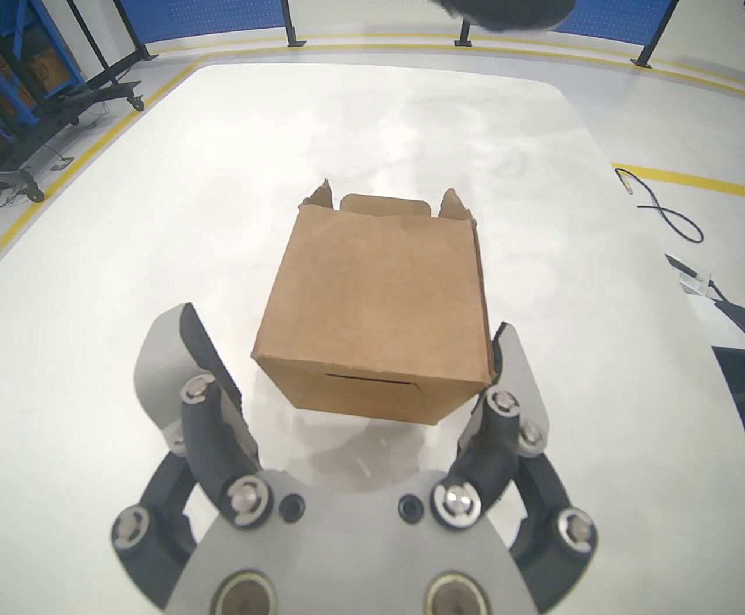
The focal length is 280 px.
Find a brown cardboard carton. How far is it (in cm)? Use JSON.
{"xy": [372, 303], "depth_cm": 10.3}
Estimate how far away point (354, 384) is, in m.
0.105
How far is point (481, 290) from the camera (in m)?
0.106
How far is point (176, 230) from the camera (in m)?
0.241
